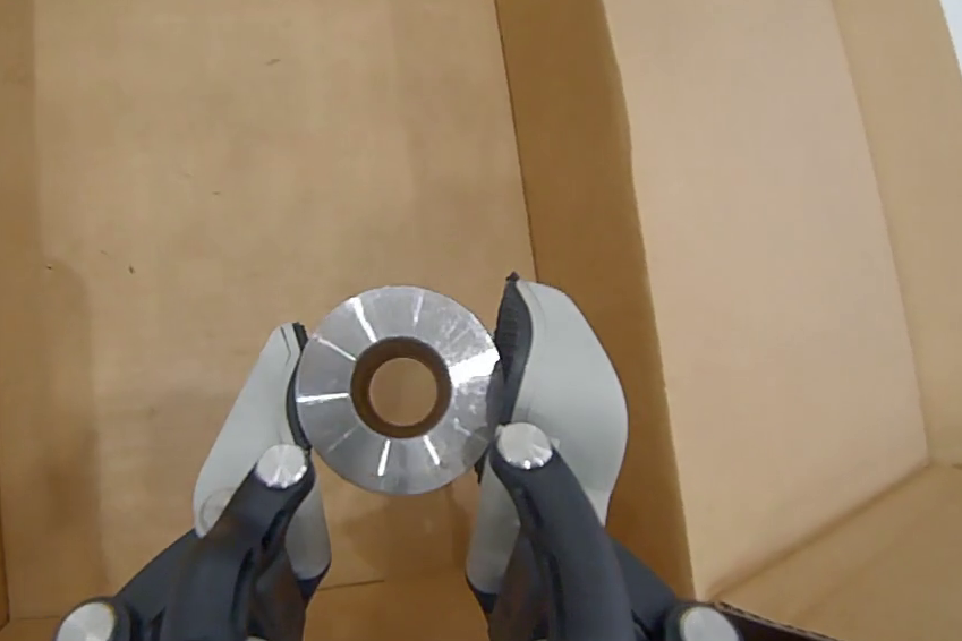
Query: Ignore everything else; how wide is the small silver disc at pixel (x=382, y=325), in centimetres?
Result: 3.8 cm
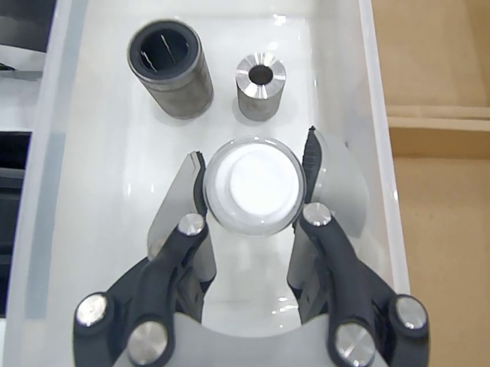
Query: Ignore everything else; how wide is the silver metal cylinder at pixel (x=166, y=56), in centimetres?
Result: 4.9 cm
